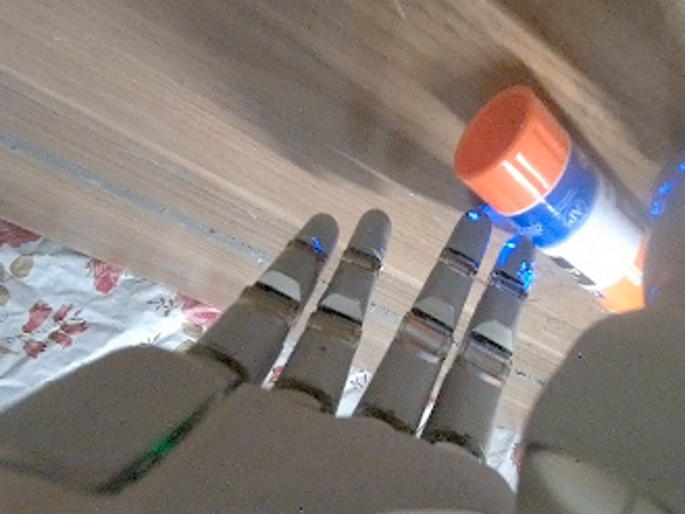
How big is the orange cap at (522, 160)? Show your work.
True span ≈ 2.7 cm
Edges: (476, 114), (550, 188)
Apparent span = sqrt((550 - 476)^2 + (188 - 114)^2) = 105 px
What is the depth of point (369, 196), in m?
0.200
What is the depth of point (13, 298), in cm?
46.8
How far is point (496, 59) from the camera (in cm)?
11.9
